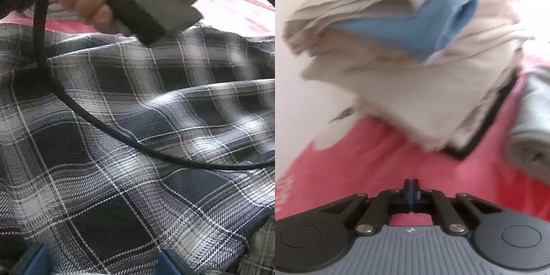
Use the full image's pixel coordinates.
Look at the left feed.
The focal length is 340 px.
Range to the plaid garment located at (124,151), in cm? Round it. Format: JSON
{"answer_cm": 20}
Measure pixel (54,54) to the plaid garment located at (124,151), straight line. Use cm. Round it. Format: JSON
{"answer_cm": 12}
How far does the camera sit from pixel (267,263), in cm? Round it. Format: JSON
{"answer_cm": 17}
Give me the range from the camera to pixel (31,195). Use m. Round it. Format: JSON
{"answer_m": 0.16}
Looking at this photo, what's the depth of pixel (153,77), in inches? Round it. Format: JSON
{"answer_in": 11}
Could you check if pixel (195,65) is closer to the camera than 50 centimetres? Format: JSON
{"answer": true}
